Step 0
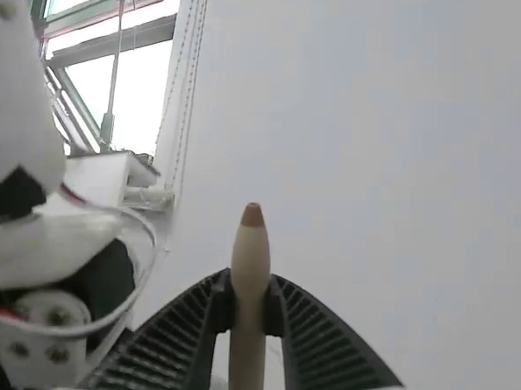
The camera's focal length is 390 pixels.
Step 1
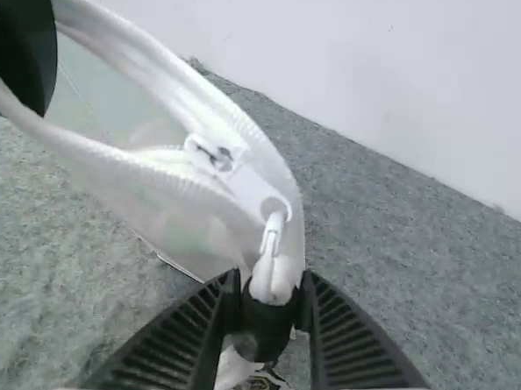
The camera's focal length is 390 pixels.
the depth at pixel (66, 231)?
296 mm.
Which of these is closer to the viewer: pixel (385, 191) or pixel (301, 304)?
Pixel (301, 304).
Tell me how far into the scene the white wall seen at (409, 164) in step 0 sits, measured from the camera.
391 mm.
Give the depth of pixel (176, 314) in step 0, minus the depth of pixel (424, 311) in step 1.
-191 mm.
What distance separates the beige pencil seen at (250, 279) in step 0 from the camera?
119 mm.
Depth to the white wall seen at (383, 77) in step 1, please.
415 mm.
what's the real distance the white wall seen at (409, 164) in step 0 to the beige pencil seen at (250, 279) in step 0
317 mm.
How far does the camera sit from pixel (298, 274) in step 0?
440 mm.
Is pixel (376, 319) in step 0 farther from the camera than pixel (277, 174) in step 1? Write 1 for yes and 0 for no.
1
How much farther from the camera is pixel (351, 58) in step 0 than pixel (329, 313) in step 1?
358 mm.
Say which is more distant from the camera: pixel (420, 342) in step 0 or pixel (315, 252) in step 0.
Pixel (315, 252) in step 0.
